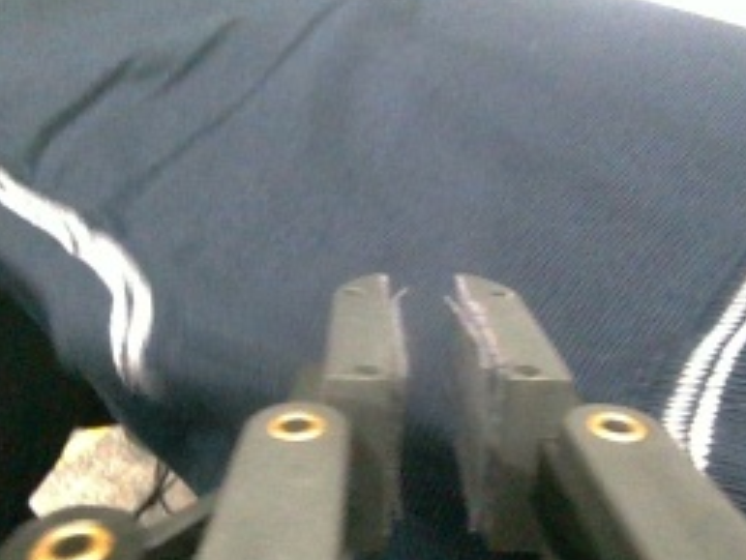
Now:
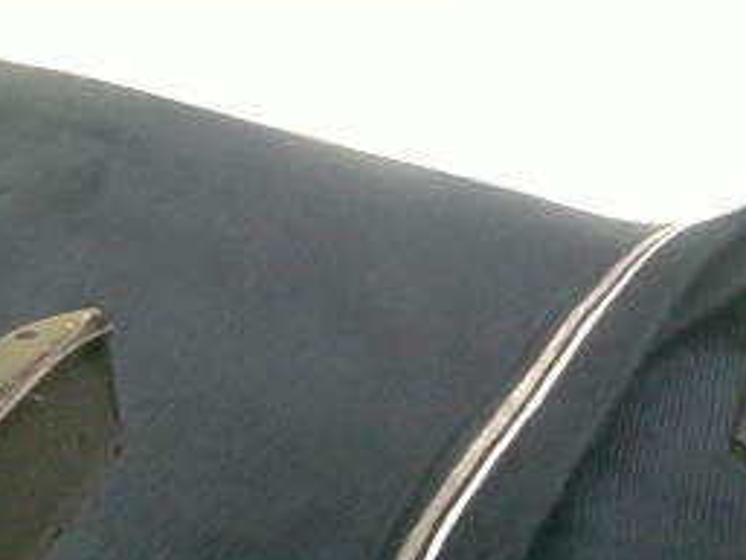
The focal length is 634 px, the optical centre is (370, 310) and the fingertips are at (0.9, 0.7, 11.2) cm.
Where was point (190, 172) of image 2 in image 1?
[499, 4]
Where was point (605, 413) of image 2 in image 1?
out of view
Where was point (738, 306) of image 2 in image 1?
out of view
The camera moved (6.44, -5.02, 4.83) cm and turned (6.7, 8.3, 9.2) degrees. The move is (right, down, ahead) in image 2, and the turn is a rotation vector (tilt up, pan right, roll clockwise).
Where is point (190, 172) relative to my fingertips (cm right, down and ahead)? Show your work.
Match in image 1: (499, 4)
Lens distortion: small
Corrected for the turn = (499, 4) rotated by (-6.7, -8.3, -9.2) degrees = (360, 86)
Parallax in x = 360 - 190 = 170 px
Pixels from centre = 360 - 370 = -10 px
Depth = (focal length * move right - pixels from centre * move ahead) / parallax = (634 * 6.44 - (-10) * 4.83) / 170 = (4082.96 - (-48.3)) / 170 = 4131.26 / 170 = 24.3 cm
Right of the camera = (x - centre x) * depth / focal length = (190 - 370) * 24.3 / 634 = -6.9 cm
Down from the camera = (y - centre y) * depth / focal length = (172 - 310) * 24.3 / 634 = -5.3 cm
From the fingertips = (right, down, depth) - fingertips = (-6.9, -5.3, 24.3) - (0.9, 0.7, 11.2) = (-7.8, -6.0, 13.1) cm
Is that point where the fingertips would close? no
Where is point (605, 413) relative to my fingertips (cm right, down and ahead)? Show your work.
Match in image 1: out of view, so can't triangulate
Depth: about 13.6 cm
Right of the camera = (x - centre x) * depth / focal length = (605 - 370) * 13.6 / 634 = 5.0 cm
Down from the camera = (y - centre y) * depth / focal length = (413 - 310) * 13.6 / 634 = 2.2 cm
From the fingertips = (right, down, depth) - fingertips = (5.0, 2.2, 13.6) - (0.9, 0.7, 11.2) = (4.1, 1.5, 2.4) cm
Is that point where the fingertips would close? no
